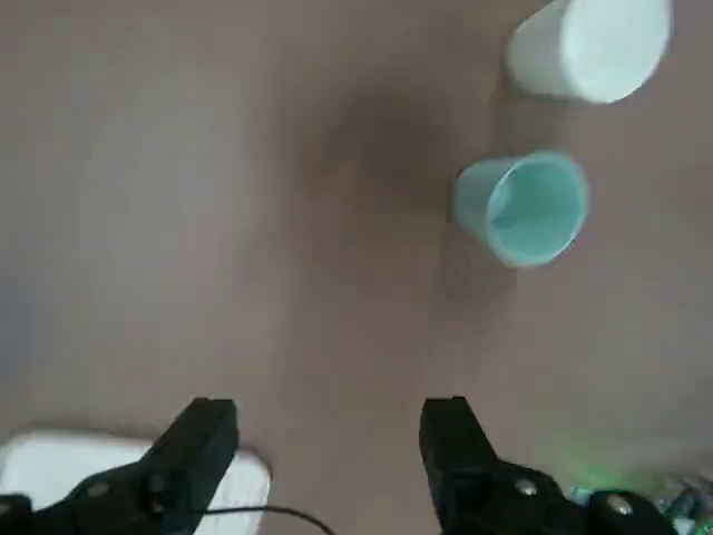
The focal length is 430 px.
<question>Tell me how wide the green cup at (524,205) is.</question>
<answer>9.8 cm.</answer>
